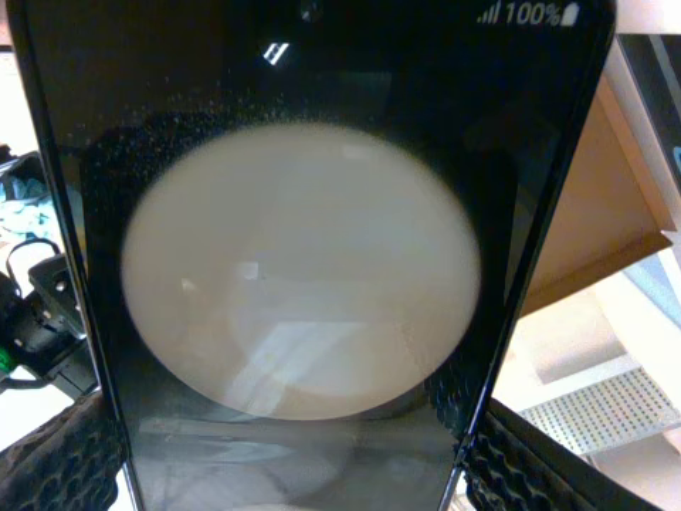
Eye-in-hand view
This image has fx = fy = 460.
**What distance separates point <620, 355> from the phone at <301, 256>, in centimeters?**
270.6 cm

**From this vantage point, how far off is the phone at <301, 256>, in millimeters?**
74 mm

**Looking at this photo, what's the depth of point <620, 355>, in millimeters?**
2356 mm

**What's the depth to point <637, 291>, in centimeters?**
143.2 cm

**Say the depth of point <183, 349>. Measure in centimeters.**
8.0 cm

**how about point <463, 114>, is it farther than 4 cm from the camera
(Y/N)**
Y

